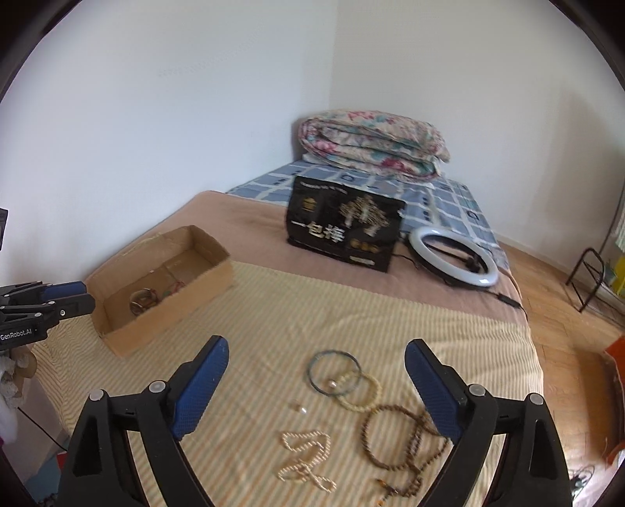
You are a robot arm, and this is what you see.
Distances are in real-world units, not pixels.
A straight line from the spot at pixel (255, 311) to the spot at pixel (340, 309) would be 13.8 centimetres long.
The spot at pixel (340, 309) has a depth from the camera of 38.8 centimetres.
The spot at pixel (151, 144) has a depth from the camera of 46.3 centimetres.
The depth at the spot at pixel (199, 160) is 65.0 centimetres.
Measured from the camera, the closer of the spot at pixel (255, 311) and the spot at pixel (185, 387) is the spot at pixel (185, 387).
The distance from the camera to the spot at pixel (131, 376) is 24.9 centimetres.
Measured point to point, the spot at pixel (151, 144) and the spot at pixel (199, 160) are 19.8 centimetres apart.
Measured from the camera, the spot at pixel (368, 432) is 23.4 centimetres away.
